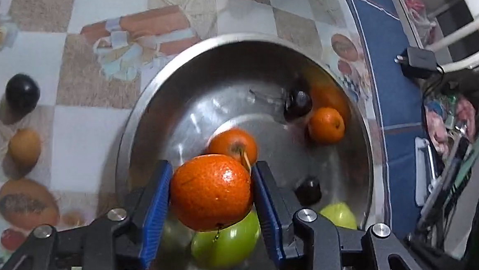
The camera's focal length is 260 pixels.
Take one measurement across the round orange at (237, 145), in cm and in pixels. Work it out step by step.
True size ≈ 3.4 cm
Opposite edges: (213, 137), (257, 152)
Size in pixels = √((257 - 213)² + (152 - 137)²) = 46 px
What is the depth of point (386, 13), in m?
0.392
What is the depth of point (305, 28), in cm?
27.6
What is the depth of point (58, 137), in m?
0.162
